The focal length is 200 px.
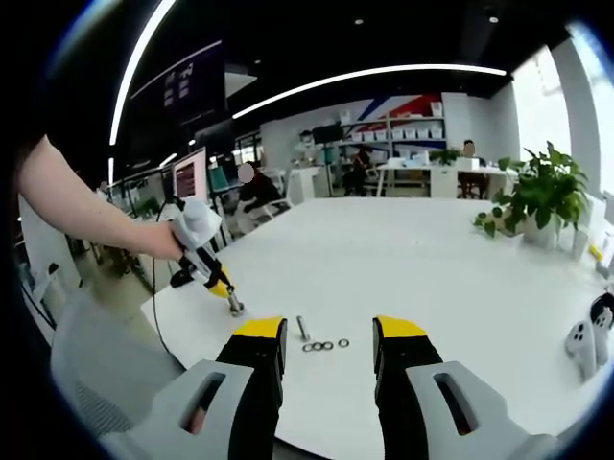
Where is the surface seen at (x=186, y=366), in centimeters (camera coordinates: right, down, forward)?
(-25.9, 26.1, 25.1)

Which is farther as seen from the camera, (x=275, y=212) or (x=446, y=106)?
(x=446, y=106)

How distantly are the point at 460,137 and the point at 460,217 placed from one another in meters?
4.685

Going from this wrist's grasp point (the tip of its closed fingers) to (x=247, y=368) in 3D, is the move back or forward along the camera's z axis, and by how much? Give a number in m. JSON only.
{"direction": "back", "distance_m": 0.069}

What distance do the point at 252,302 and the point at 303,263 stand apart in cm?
19.8

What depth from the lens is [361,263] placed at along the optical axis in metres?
0.543

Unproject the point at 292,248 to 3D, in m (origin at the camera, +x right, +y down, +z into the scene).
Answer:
(-0.105, 0.066, 0.686)

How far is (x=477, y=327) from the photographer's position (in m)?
0.257

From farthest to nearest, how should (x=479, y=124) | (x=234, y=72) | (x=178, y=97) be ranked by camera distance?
(x=479, y=124) → (x=234, y=72) → (x=178, y=97)

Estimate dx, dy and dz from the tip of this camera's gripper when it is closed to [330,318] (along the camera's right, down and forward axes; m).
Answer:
(0.003, 0.118, 0.241)

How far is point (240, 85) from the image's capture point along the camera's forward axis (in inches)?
106.04

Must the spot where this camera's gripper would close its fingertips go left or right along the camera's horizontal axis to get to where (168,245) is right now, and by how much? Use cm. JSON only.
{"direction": "left", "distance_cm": 26.9}

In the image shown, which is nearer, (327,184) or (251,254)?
(251,254)

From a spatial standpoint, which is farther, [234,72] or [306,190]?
[306,190]

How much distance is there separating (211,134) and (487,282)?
2295 millimetres

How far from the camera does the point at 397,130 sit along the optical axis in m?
4.567

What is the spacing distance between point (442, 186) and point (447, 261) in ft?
8.445

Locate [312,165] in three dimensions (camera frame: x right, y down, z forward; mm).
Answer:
(-266, -1594, 4871)

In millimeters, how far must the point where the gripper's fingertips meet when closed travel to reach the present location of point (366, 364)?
209

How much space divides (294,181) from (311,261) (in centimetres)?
331.6

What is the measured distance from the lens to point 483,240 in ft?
1.727

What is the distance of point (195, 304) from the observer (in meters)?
0.437

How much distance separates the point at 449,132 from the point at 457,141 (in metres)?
0.286

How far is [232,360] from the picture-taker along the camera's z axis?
0.062 m

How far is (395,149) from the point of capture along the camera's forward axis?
476.1cm

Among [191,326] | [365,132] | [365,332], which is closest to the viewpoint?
[365,332]

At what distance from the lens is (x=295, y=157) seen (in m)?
5.782
